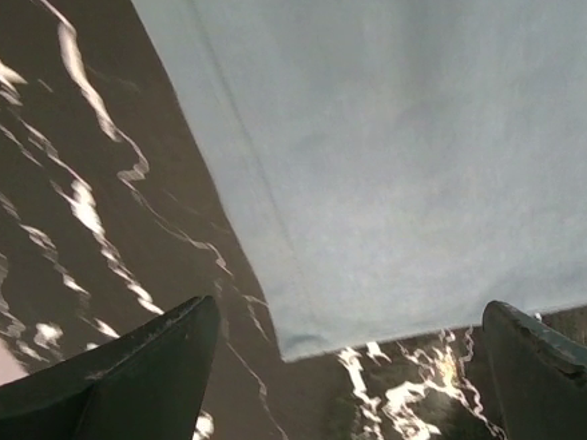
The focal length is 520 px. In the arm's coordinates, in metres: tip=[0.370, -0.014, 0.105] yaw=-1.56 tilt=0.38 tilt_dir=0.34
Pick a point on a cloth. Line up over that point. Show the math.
Cloth: pixel (421, 96)
Where the gripper would land: (380, 183)
Error right in the image ≈ 0.016 m
Error up in the image ≈ 0.039 m
Image right, in the arm's axes = (cos(yaw), sin(yaw)) = (cos(-1.56), sin(-1.56)) = (0.011, -1.000)
Image up, in the arm's axes = (-sin(yaw), cos(yaw)) = (1.000, 0.011)
Move = error right × image right + error up × image up = 0.016 × (0.011, -1.000) + 0.039 × (1.000, 0.011) = (0.039, -0.016) m
Target = tip + move = (0.370, -0.014) + (0.039, -0.016) = (0.409, -0.030) m
Length of the move = √(0.039² + (-0.016)²) = 0.042 m
Lined up already (within 0.02 m)? 0.042 ≥ 0.02, so no
